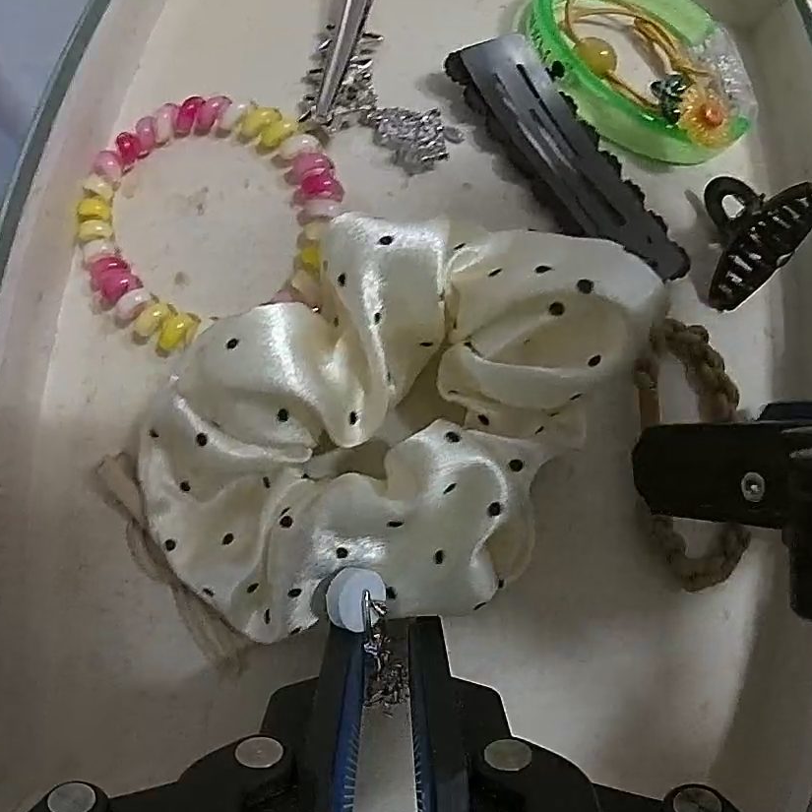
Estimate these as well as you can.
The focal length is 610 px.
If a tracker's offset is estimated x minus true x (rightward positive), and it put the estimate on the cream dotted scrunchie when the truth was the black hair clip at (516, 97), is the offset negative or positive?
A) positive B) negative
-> B
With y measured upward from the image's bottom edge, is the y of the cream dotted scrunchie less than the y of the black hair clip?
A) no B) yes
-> B
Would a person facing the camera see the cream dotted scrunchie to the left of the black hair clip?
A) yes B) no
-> B
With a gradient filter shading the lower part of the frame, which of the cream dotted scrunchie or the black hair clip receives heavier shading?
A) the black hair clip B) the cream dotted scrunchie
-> B
